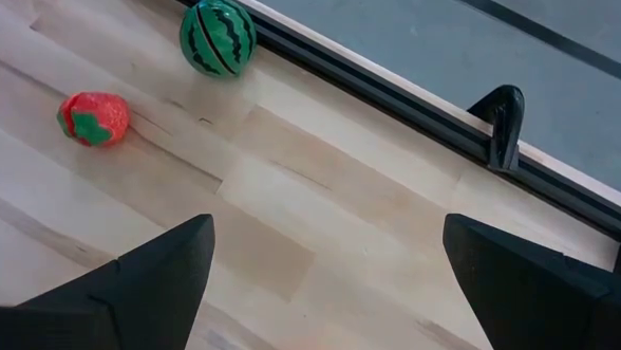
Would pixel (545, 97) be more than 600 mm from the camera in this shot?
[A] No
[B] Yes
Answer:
B
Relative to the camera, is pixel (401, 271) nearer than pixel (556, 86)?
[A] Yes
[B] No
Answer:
A
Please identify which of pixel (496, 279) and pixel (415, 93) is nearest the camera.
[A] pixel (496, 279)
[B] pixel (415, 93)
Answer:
A
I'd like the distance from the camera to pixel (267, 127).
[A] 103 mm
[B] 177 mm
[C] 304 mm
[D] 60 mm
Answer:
C
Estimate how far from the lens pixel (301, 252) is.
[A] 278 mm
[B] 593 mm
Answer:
A
